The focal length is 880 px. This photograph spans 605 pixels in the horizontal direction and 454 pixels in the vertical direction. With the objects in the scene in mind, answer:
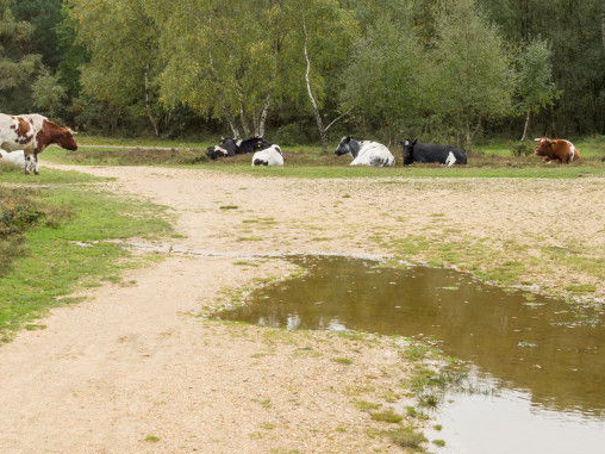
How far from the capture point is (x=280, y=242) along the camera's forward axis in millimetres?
16844

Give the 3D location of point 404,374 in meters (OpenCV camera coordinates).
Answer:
(1.01, 1.46, 8.81)

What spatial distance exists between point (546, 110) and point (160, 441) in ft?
177

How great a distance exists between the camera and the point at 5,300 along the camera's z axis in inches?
456

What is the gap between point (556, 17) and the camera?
180ft

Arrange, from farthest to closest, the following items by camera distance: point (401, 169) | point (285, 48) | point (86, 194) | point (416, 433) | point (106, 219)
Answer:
point (285, 48) → point (401, 169) → point (86, 194) → point (106, 219) → point (416, 433)

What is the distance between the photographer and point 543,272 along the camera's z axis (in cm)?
1374

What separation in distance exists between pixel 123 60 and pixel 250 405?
52307mm

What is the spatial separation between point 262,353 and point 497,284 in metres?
5.03

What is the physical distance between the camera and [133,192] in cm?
2500

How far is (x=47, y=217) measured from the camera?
59.2 ft

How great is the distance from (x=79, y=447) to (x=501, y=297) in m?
7.23

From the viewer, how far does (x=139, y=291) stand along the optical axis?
12386mm

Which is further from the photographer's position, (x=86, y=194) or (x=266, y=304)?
(x=86, y=194)

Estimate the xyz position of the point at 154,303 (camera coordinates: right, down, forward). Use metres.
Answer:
(-1.96, 1.00, 11.71)

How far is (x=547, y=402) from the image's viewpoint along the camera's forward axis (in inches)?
316

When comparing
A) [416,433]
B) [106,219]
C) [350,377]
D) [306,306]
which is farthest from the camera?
[106,219]

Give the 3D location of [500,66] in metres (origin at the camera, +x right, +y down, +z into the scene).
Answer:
(8.75, -7.10, 38.48)

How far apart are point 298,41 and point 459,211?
77.3 ft

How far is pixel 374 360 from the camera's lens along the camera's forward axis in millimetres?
9290

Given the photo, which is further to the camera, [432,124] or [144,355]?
[432,124]

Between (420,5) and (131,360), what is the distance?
45.9 metres

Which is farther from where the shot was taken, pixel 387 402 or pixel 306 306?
pixel 306 306
